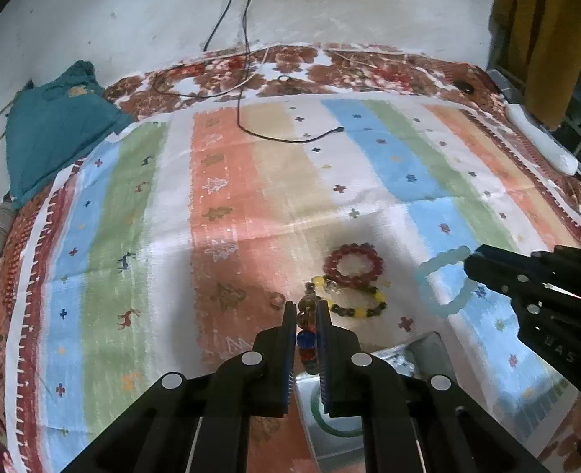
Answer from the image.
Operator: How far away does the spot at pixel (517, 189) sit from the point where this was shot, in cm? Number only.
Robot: 44.3
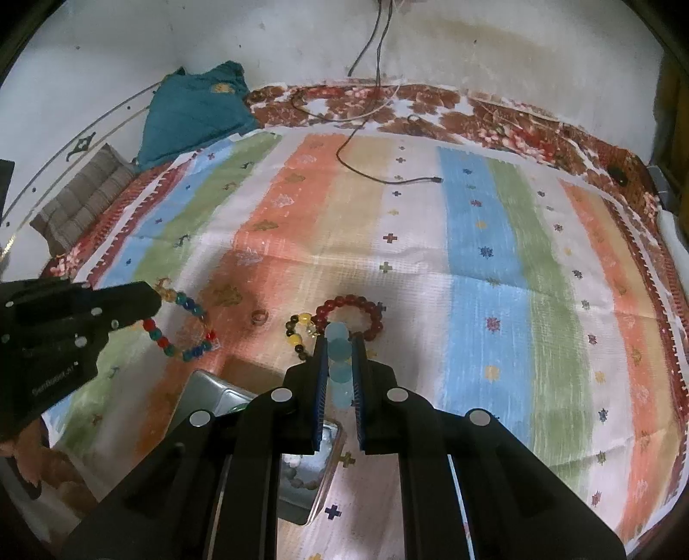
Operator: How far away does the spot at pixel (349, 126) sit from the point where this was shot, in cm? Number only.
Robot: 60.8
